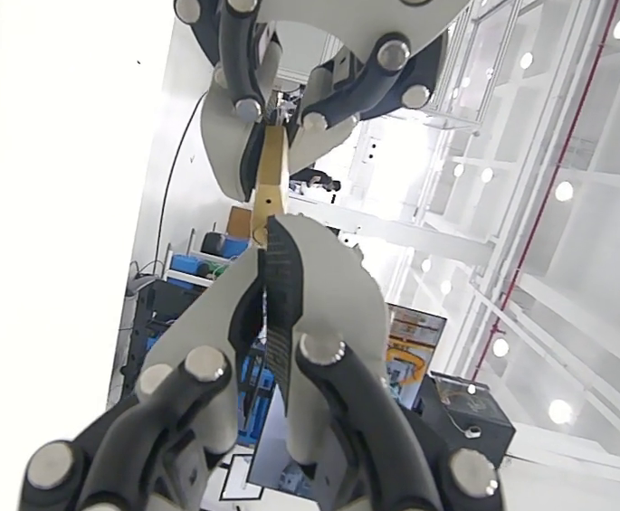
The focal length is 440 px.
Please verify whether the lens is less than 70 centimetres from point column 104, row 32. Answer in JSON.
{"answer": true}
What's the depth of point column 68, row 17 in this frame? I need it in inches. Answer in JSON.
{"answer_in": 11.0}
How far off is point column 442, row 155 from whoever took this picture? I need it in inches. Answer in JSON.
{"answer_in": 273.9}
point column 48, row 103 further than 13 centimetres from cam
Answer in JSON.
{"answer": true}
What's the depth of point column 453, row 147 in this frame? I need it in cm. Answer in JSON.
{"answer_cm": 709.8}
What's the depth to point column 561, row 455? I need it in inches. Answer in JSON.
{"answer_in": 153.2}
